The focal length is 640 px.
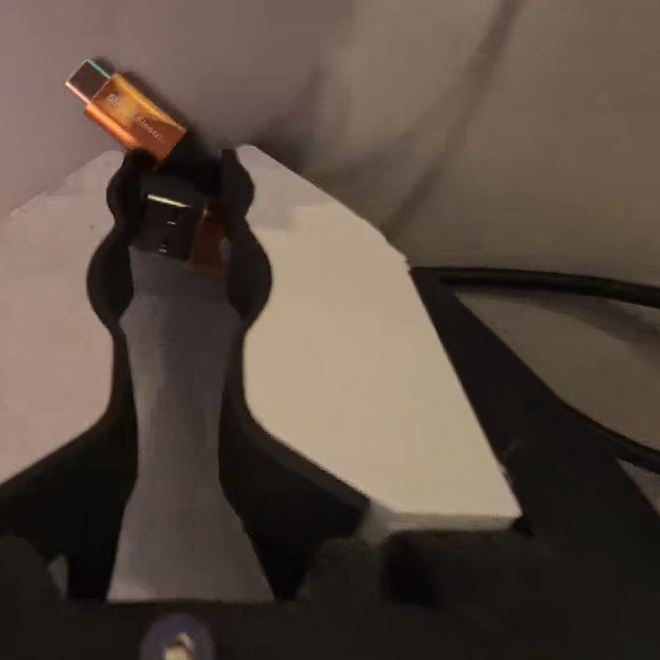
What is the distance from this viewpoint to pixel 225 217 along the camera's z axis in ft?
0.409

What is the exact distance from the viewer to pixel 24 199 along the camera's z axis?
5.27 inches

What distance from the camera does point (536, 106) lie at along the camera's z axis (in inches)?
5.74

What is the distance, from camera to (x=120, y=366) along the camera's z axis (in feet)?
0.251

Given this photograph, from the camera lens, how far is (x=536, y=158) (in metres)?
0.150

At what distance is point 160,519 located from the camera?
0.168m
